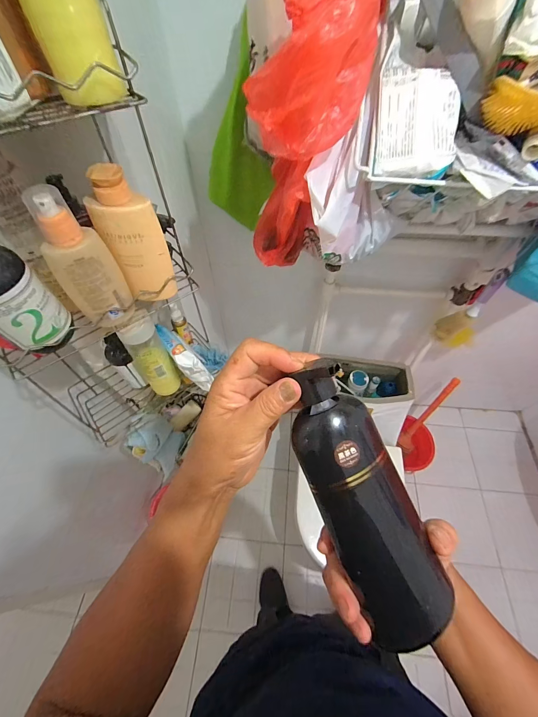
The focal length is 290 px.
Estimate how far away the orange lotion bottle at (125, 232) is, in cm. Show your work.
Opposite edges: (93, 165), (170, 299)
Actual size ≈ 19.4 cm
Size in pixels = √((170 − 93)² + (299 − 165)²) = 155 px
Distance from the camera = focal length × actual size ÷ size in pixels = 290 × 19.4 ÷ 155 = 36.3 cm
